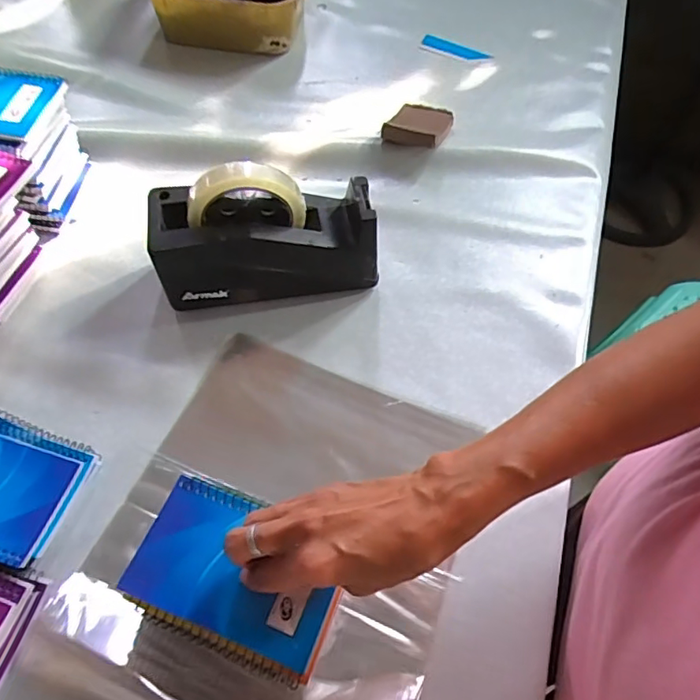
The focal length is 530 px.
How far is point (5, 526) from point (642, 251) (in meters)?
1.806

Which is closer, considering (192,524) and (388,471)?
(192,524)

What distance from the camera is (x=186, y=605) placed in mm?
340

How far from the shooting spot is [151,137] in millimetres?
616

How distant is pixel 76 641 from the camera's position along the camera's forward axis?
14.22 inches

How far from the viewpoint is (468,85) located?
0.714 metres

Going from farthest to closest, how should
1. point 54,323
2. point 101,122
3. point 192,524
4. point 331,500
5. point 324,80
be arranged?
point 324,80, point 101,122, point 54,323, point 192,524, point 331,500

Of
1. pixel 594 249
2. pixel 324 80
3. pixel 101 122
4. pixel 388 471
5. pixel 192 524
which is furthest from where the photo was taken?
pixel 324 80

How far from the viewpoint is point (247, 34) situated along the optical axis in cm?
69.1

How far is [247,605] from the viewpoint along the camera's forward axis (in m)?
0.340

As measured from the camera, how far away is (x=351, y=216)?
0.484 m

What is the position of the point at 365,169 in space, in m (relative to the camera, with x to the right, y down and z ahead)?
(0.018, -0.212, 0.629)

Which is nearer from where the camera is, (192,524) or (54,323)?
(192,524)

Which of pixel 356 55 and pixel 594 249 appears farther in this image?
pixel 356 55

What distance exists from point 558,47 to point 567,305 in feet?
1.540

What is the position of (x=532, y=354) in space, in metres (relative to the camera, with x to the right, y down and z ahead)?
(0.177, 0.004, 0.516)

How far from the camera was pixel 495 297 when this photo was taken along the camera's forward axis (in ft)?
1.785

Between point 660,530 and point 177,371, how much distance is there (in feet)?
1.289

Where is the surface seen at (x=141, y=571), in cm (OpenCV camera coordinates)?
(-13.5, 14.4, 34.6)

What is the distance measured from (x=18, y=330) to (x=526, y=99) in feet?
2.165

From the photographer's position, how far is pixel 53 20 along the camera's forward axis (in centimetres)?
73.2

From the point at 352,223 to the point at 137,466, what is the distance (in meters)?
0.280

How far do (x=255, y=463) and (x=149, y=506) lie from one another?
0.292 feet
